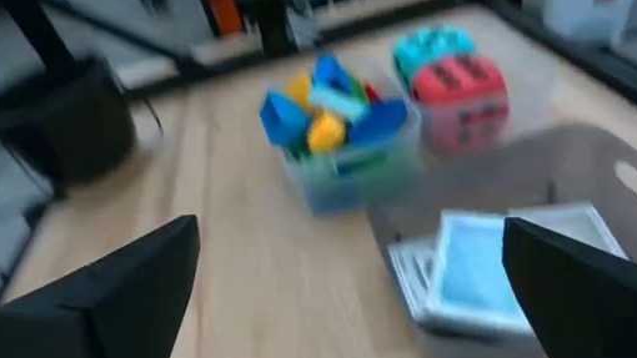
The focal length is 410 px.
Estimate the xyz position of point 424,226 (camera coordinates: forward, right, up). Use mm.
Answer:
(342, 89, -40)

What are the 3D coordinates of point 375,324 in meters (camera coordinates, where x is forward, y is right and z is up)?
(0.317, 0.044, -0.113)

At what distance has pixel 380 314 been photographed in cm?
32.2

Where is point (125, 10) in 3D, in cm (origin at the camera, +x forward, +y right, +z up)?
(327.9, -161.0, 140.6)

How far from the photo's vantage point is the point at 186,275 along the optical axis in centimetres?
9.6

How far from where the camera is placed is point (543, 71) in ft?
1.669

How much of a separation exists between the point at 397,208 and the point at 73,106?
0.398 meters

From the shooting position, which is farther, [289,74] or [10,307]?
[289,74]

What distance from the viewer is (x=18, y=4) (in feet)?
1.914

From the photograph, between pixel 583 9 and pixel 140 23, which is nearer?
pixel 583 9

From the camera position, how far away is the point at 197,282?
1.279ft

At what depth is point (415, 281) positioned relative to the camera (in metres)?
0.304

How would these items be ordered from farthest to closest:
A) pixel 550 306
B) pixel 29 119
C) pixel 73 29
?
pixel 73 29 → pixel 29 119 → pixel 550 306

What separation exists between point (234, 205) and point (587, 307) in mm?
411

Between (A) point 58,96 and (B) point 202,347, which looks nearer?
(B) point 202,347

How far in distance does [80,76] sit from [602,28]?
2.264 m

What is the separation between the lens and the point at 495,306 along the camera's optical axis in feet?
0.853

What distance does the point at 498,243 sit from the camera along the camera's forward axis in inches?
11.54

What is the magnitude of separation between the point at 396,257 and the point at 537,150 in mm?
141

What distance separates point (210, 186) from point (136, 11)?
3297 millimetres

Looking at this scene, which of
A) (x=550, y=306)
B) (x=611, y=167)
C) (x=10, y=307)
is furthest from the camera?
(x=611, y=167)

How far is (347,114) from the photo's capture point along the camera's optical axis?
406 mm

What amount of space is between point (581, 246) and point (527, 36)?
0.599 metres
